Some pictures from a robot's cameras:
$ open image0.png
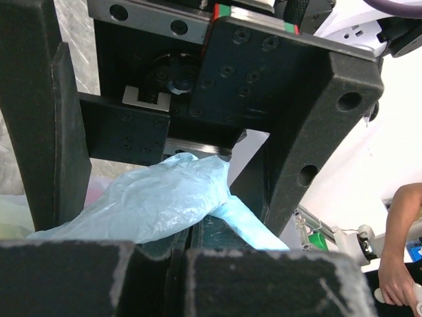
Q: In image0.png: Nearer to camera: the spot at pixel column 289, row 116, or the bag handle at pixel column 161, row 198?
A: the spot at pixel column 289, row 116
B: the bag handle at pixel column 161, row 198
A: B
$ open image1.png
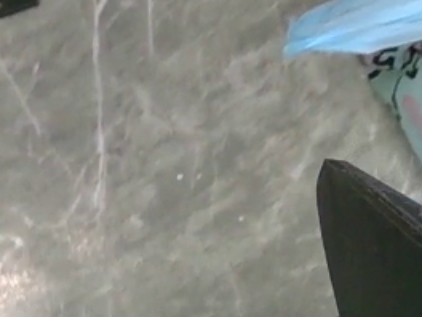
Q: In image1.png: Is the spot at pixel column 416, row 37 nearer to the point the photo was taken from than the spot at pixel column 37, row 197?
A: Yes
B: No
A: A
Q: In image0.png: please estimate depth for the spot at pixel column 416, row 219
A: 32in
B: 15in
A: A
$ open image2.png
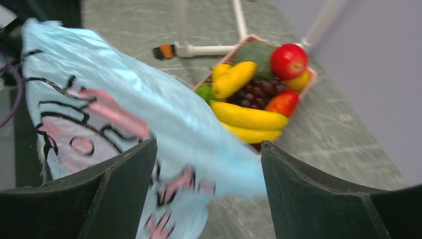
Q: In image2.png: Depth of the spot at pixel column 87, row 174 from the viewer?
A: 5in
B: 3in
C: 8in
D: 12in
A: B
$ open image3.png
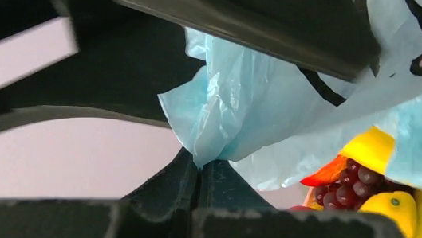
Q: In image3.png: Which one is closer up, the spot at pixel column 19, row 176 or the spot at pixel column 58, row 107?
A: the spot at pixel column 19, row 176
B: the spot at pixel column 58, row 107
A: B
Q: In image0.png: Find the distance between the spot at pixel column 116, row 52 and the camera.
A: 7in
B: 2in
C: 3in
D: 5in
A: D
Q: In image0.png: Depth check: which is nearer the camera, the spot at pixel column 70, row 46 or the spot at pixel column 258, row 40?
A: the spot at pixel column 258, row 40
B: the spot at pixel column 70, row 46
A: A
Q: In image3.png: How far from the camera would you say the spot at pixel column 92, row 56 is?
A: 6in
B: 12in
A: A
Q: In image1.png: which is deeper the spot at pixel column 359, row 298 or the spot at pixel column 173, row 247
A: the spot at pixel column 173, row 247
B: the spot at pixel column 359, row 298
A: A
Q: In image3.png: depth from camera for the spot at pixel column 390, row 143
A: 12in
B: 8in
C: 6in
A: A
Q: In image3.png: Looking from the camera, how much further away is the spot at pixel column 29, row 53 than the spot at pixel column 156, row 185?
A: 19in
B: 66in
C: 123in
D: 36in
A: A
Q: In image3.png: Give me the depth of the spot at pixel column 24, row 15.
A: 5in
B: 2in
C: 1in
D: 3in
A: A
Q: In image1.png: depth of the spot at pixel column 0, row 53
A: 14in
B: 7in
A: A
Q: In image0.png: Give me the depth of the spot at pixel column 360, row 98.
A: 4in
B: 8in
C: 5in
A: A
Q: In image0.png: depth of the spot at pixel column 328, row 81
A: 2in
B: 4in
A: B
